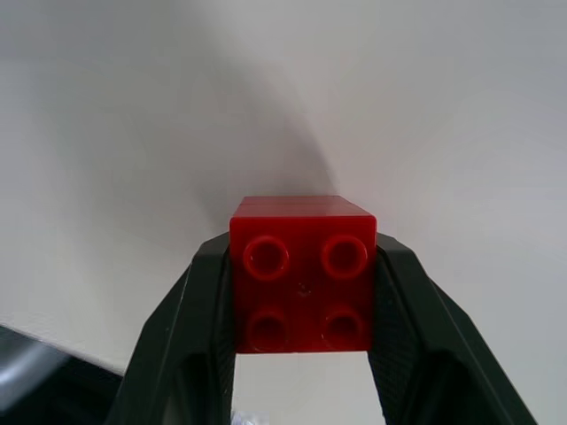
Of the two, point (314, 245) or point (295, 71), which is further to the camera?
point (295, 71)

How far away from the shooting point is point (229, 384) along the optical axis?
0.231 feet

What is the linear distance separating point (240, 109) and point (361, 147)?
4.2 centimetres

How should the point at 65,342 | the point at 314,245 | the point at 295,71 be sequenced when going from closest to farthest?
the point at 314,245 → the point at 295,71 → the point at 65,342

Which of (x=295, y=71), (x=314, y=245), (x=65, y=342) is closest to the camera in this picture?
(x=314, y=245)

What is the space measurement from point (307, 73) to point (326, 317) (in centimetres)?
7.6

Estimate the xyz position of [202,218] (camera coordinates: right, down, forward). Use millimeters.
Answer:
(-27, 3, 121)

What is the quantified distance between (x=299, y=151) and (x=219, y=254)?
0.053m

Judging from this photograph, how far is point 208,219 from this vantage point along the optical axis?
4.77 inches

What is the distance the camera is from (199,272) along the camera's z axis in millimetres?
71

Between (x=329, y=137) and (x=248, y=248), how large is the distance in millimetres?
57

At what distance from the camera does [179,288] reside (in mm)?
69

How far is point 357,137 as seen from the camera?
114mm

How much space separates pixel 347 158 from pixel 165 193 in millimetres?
63

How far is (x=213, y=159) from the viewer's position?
0.119 m

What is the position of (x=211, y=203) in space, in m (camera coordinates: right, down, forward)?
(-0.023, -0.003, 0.120)

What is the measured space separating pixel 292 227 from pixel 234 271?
1.6 centimetres

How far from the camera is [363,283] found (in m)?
0.076

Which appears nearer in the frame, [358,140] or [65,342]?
[358,140]

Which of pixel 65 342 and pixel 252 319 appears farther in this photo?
pixel 65 342

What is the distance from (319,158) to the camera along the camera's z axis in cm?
11.5

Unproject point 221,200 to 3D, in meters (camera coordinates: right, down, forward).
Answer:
(-0.020, -0.004, 0.120)

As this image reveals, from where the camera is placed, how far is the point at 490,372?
0.058m
